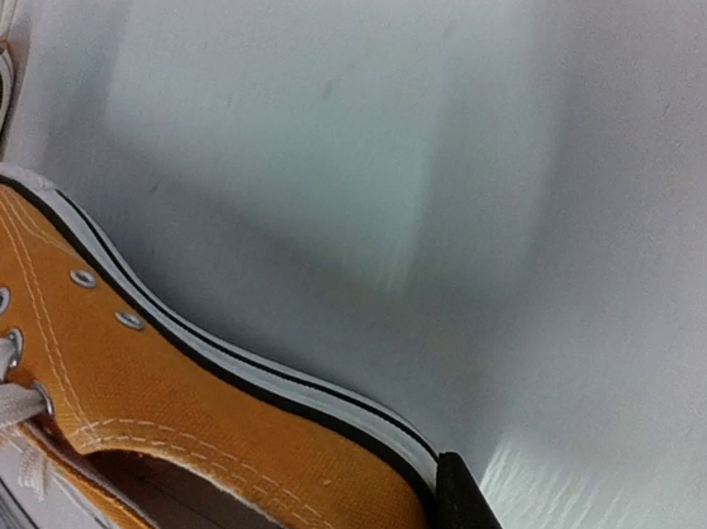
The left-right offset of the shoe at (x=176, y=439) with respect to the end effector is 1.6 inches to the left.
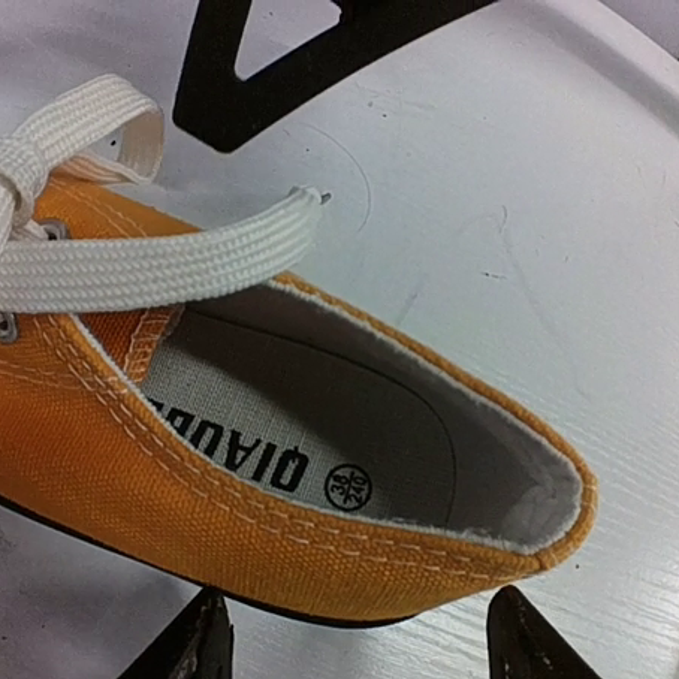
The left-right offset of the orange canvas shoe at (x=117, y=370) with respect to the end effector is 1.5 inches to the left.
